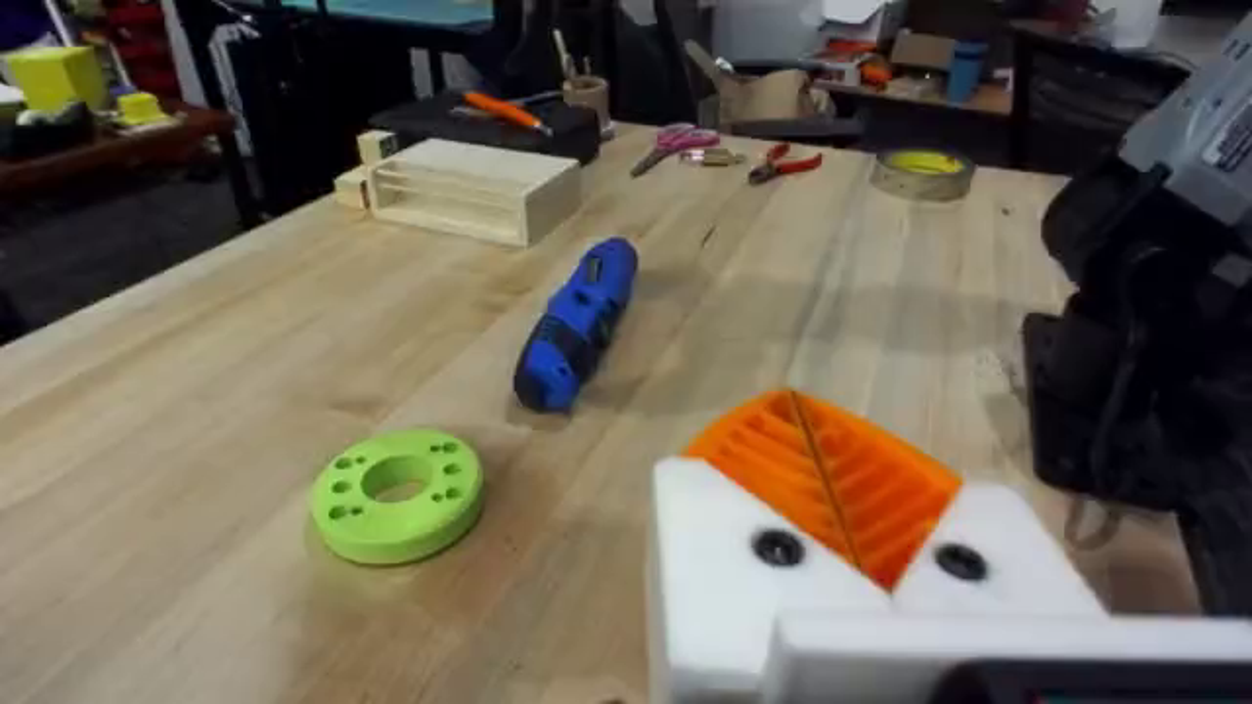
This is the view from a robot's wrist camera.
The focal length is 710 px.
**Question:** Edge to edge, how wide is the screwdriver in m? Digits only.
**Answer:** 0.050

